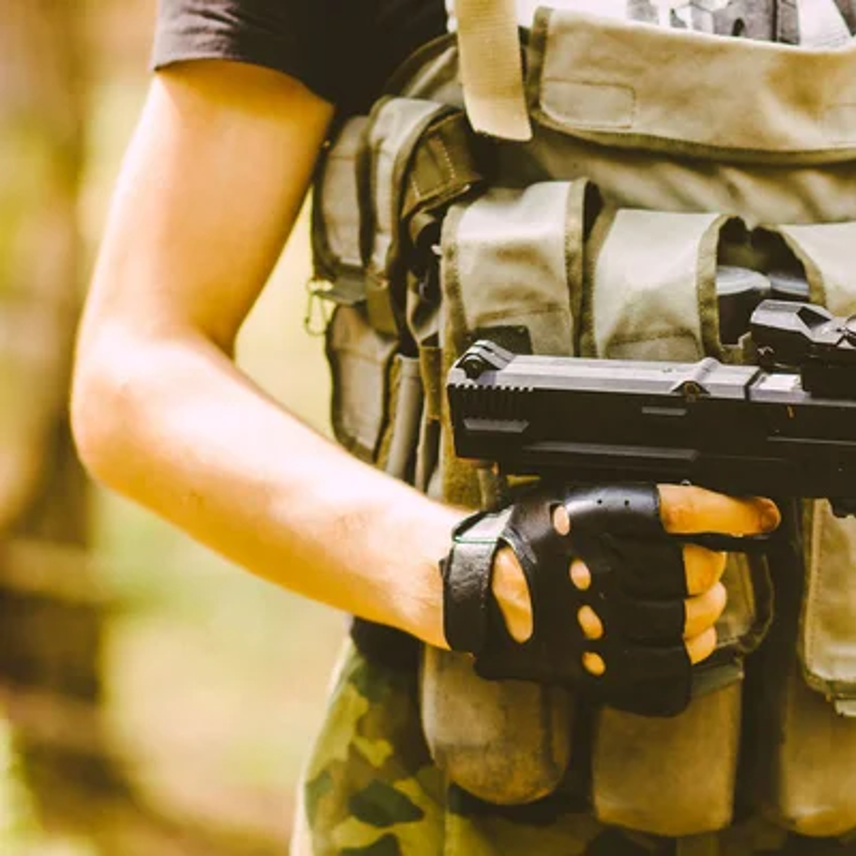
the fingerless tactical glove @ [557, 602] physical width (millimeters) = 117
